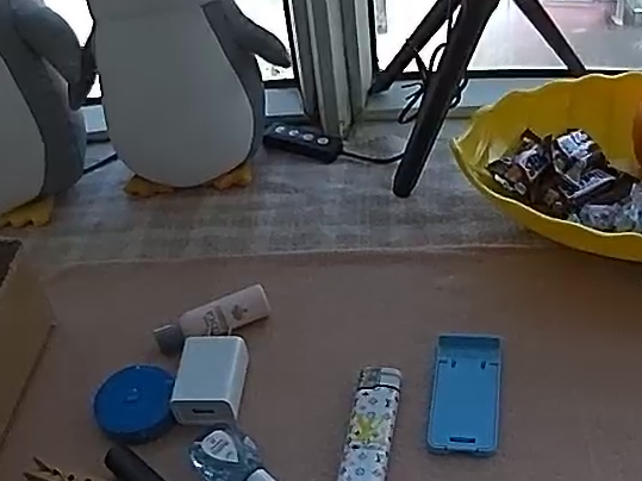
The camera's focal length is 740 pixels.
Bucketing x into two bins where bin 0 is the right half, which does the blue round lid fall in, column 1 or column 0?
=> Column 1.
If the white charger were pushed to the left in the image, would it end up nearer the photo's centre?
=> No.
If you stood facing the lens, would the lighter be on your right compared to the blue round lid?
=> No.
